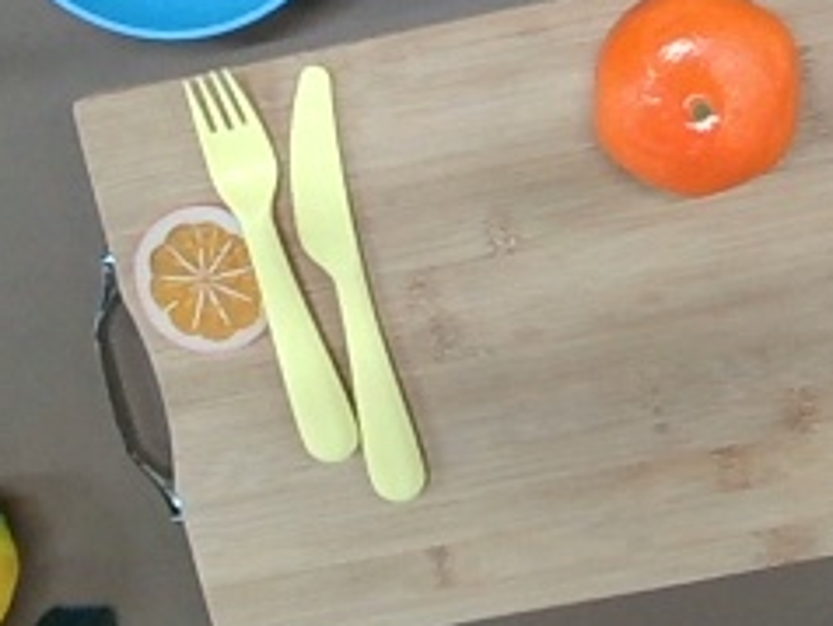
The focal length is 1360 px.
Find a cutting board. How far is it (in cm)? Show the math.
Location: (663, 389)
Endpoints: (509, 12), (615, 593)
Size in pixels = √((615 - 509)² + (593 - 12)²) = 591 px
Physical size ≈ 23.6 cm
Distance = focal length × physical size / size in pixels = 1360 × 23.6 / 591 = 54.3 cm
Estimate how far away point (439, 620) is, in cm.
54.7
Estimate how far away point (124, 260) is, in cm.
52.3
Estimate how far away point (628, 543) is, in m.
0.540
